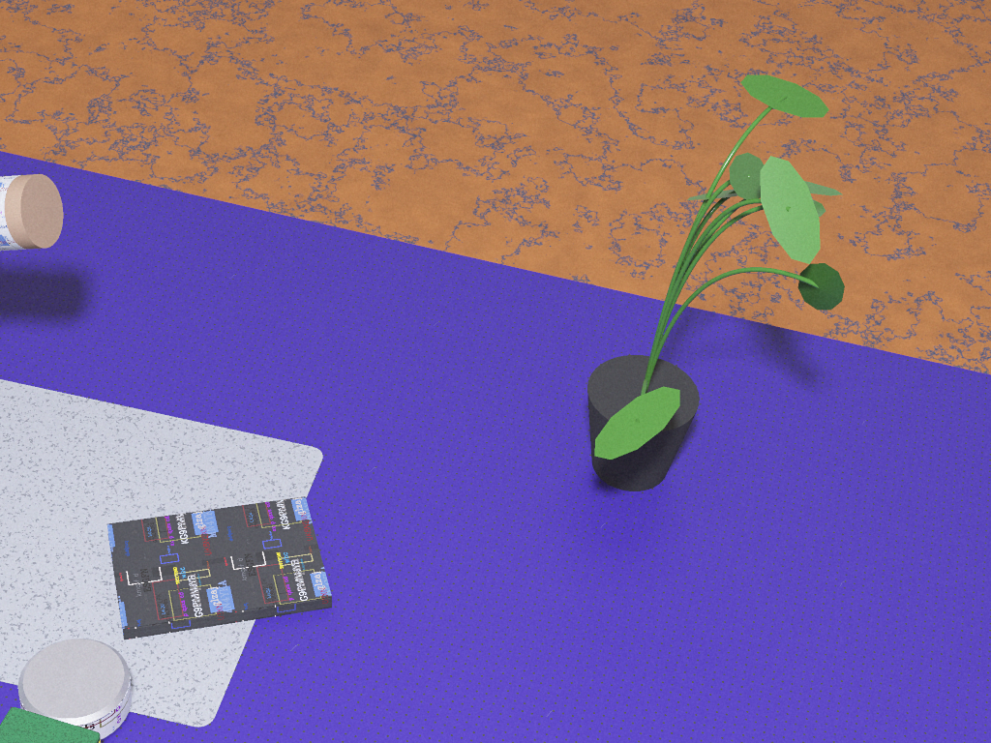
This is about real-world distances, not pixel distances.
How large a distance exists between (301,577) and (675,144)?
218.9cm

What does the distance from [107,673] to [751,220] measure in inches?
86.44

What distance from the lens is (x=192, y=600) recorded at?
1447mm

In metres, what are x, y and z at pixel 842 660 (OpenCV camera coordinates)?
(0.295, 0.245, 1.477)

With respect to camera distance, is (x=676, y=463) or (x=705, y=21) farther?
(x=705, y=21)

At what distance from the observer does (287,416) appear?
64.49 inches

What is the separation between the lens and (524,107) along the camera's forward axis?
3.555m

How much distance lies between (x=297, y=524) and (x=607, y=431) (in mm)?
287

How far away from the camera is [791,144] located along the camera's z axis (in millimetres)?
3539

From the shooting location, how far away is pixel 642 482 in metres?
1.593

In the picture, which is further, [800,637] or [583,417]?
[583,417]

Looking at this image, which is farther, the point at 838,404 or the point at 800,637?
the point at 838,404

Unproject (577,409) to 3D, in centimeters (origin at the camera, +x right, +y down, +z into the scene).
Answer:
(7.9, 3.7, 167.9)

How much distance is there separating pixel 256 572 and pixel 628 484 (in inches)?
13.87

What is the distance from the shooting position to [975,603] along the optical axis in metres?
1.538

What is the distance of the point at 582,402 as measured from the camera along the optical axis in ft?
5.533

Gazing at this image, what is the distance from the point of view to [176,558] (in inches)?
58.23
